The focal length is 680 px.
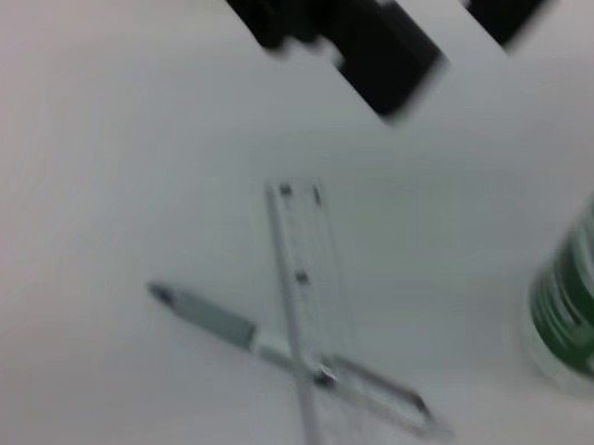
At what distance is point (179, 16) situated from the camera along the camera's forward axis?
395 millimetres

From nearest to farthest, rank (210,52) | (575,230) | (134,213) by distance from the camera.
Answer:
(575,230)
(134,213)
(210,52)

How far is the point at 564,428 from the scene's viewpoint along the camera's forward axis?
29.0 cm

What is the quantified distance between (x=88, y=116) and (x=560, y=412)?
0.27 metres

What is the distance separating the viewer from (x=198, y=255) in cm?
32.8

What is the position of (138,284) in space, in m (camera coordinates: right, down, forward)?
(-0.074, 0.029, 0.321)

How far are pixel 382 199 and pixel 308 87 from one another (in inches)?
3.11

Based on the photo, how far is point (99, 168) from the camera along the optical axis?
35.0 centimetres

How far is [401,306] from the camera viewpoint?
31.6 centimetres

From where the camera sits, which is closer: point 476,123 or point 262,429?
point 262,429

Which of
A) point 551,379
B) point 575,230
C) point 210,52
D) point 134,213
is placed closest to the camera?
point 575,230

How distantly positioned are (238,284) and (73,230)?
8.4cm

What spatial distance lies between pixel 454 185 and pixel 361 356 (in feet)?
0.34

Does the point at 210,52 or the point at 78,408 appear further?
the point at 210,52

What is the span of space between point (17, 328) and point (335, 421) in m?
0.15

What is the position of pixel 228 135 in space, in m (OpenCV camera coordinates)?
(-0.036, -0.045, 0.359)

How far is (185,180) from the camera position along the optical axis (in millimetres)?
347

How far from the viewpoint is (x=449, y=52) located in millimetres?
383

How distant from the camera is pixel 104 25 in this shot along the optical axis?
392 millimetres

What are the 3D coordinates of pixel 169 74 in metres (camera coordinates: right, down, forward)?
(-0.069, -0.080, 0.377)

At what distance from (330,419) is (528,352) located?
9.2 centimetres

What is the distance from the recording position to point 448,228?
1.096 feet

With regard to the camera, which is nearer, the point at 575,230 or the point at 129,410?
the point at 575,230
